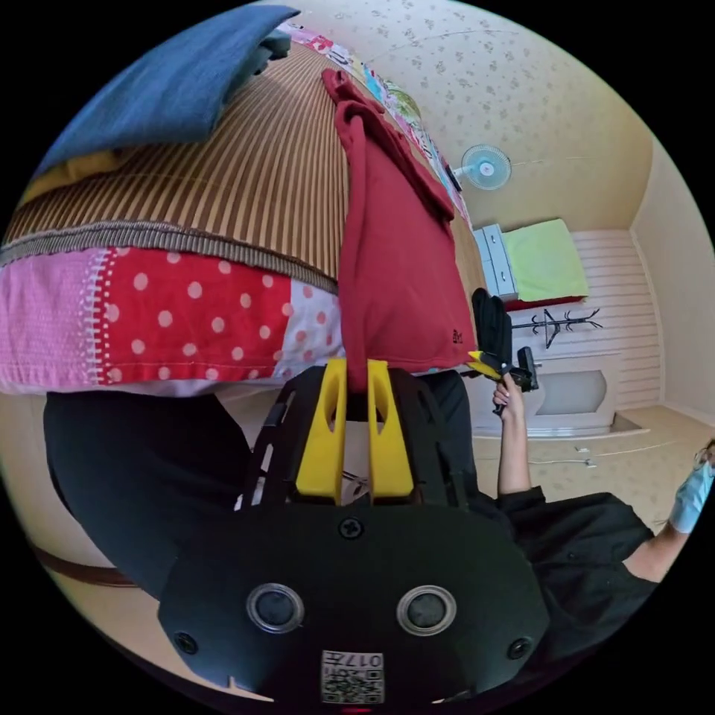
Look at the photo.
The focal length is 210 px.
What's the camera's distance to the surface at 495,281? roughly 186 cm
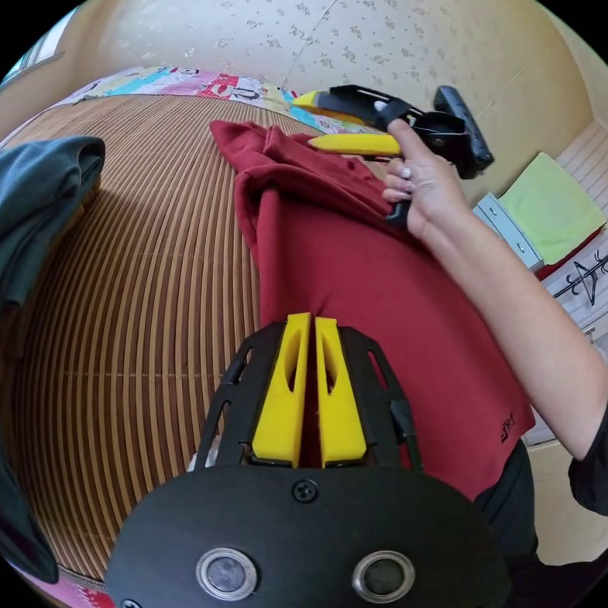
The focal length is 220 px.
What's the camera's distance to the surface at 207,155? roughly 23 cm
